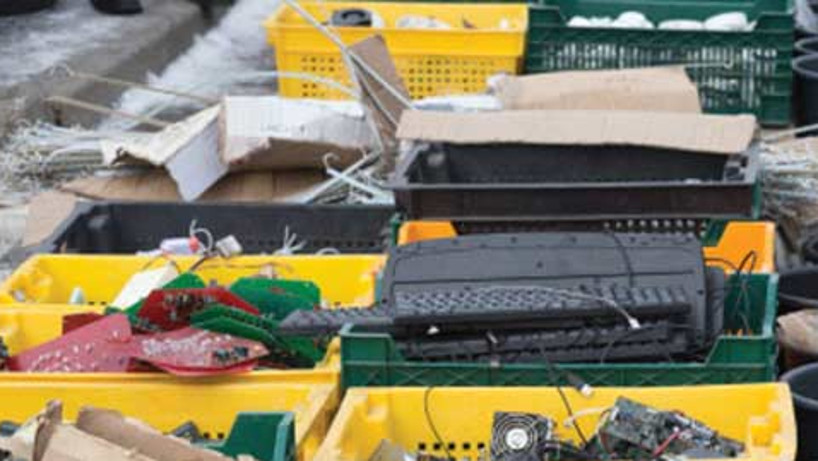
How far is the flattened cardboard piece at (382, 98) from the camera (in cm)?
524.6
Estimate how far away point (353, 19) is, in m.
6.184
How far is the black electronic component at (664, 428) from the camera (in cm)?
301.8
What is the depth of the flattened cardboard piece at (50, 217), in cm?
462.9
